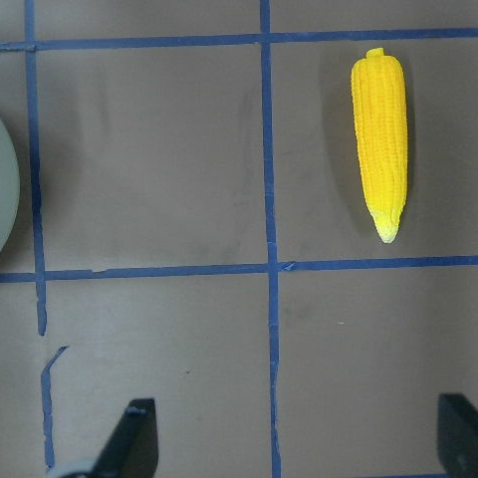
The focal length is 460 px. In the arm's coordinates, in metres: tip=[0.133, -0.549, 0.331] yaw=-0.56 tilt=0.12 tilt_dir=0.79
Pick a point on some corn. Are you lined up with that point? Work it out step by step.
Corn: pixel (378, 92)
Spot straight below the gripper: (266, 298)
Gap right in the image ≈ 0.109 m
Gap up in the image ≈ 0.199 m
Image right, in the arm's axes = (cos(yaw), sin(yaw)) = (cos(-0.56), sin(-0.56)) = (0.847, -0.531)
Image up, in the arm's axes = (-sin(yaw), cos(yaw)) = (0.531, 0.847)
Move = gap right * image right + gap up * image up = 0.109 * (0.847, -0.531) + 0.199 * (0.531, 0.847) = (0.198, 0.111) m
Goal = tip + move = (0.133, -0.549) + (0.198, 0.111) = (0.331, -0.438) m
Distance to move = sqrt(0.198^2 + 0.111^2) = 0.227 m
Lined up (within 0.02 m)? 0.227 >= 0.02, so no
